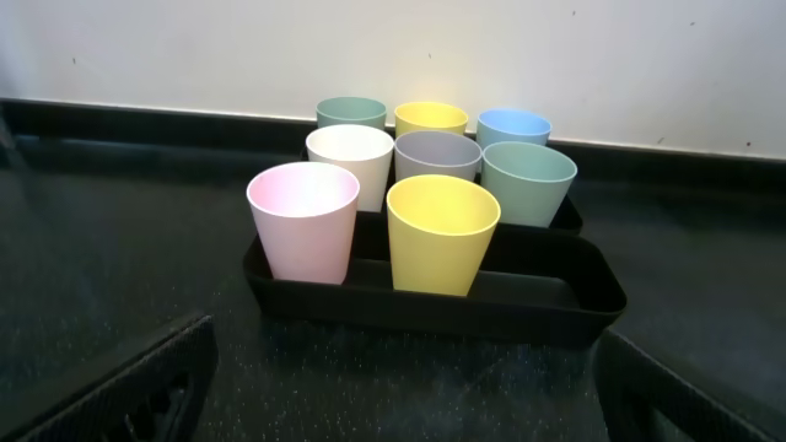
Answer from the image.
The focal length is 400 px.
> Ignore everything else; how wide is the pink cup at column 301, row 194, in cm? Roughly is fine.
roughly 7 cm
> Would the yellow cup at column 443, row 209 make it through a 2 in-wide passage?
no
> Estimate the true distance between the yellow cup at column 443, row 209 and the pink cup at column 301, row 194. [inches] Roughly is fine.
roughly 4 in
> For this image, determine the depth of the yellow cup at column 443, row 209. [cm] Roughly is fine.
roughly 29 cm
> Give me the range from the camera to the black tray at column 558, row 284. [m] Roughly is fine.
roughly 0.33 m
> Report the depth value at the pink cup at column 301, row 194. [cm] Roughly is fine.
roughly 29 cm
